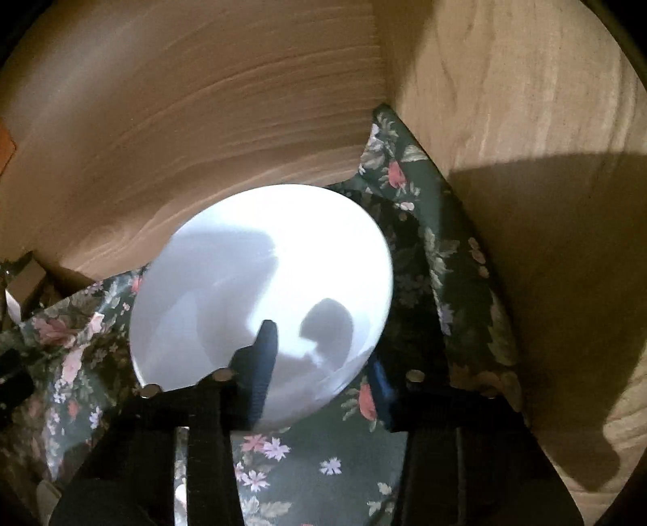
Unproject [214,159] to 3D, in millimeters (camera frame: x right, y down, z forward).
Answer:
(-76, -81, 163)

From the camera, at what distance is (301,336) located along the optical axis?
0.137m

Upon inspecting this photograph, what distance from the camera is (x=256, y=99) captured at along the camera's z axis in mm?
135

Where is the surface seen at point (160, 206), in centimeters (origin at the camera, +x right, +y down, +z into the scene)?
(-13.5, -5.3, 18.1)

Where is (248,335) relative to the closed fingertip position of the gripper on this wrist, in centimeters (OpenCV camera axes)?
(-4.3, 0.4, 1.6)

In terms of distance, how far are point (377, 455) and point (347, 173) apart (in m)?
0.193

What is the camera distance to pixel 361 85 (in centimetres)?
13.6

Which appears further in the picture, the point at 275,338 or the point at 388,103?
the point at 388,103

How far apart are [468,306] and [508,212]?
0.040m

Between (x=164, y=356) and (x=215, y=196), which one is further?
(x=215, y=196)

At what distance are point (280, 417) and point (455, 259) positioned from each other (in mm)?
88

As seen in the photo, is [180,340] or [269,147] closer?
[180,340]

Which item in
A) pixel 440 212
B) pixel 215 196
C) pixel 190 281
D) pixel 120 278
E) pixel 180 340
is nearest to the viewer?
pixel 440 212

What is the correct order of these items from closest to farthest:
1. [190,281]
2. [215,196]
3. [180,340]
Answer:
[180,340] < [190,281] < [215,196]

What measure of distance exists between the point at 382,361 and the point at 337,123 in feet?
0.515

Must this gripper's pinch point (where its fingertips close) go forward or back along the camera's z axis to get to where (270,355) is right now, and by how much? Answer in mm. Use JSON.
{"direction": "back", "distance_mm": 34}

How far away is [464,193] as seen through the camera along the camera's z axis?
0.099 metres

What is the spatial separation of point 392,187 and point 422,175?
0.193 feet

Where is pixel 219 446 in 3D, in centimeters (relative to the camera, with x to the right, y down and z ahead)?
(-2.4, 4.4, 4.7)

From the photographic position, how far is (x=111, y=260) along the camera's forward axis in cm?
20.5

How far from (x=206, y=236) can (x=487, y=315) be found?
0.540 ft

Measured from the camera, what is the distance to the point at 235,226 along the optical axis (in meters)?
0.159

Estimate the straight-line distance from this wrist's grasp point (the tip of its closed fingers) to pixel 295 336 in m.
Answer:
0.016

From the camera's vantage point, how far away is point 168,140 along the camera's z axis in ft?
0.459

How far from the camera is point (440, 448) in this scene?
0.147 feet

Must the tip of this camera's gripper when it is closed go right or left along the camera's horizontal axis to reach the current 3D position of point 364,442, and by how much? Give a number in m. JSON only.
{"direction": "right", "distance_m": 0.022}

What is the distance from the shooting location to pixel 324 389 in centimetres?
7.4
